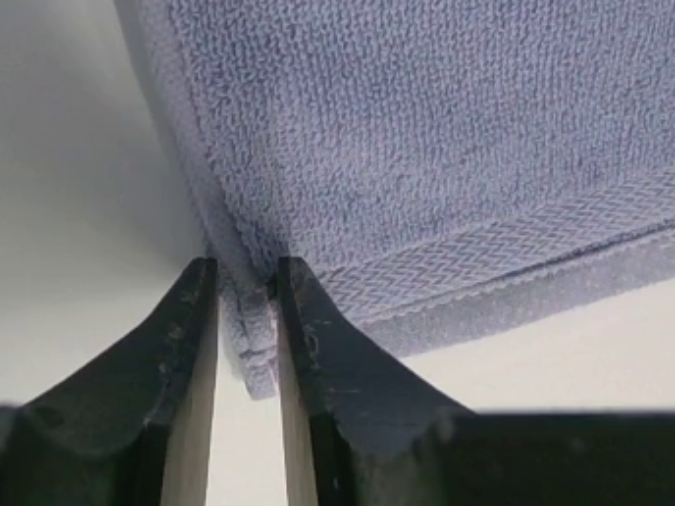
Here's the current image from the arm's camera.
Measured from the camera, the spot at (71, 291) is 5.6 inches away.
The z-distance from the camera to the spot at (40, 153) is 4.8 inches.
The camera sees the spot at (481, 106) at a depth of 5.7 inches.
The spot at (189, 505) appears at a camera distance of 3.4 inches.
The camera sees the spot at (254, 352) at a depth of 6.5 inches.
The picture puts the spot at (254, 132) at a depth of 5.2 inches.
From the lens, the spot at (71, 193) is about 5.1 inches away.
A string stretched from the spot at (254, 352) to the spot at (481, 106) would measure 2.7 inches.
